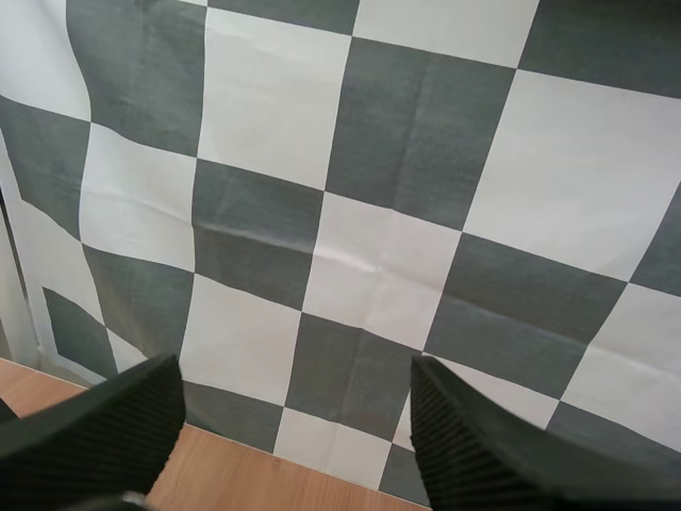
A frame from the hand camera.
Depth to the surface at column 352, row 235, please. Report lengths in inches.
18.5 in
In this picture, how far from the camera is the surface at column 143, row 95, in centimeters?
46.7 cm
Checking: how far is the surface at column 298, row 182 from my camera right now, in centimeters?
46.4 cm
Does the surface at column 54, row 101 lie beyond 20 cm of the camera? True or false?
true
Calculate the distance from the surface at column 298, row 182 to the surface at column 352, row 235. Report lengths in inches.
3.4 in
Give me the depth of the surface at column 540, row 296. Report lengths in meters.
0.420 m
